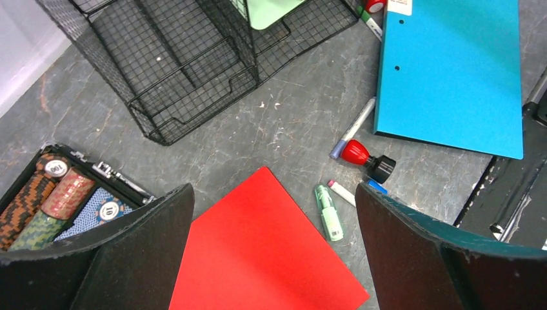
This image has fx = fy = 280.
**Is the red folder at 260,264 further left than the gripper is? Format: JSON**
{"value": true}

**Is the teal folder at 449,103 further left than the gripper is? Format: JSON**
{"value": false}

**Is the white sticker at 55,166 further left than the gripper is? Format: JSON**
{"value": true}

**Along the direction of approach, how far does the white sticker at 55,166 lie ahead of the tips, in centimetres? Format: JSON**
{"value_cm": 17.6}

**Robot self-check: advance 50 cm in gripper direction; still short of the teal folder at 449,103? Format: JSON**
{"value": false}

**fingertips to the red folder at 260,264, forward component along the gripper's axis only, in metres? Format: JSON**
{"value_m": 0.047}

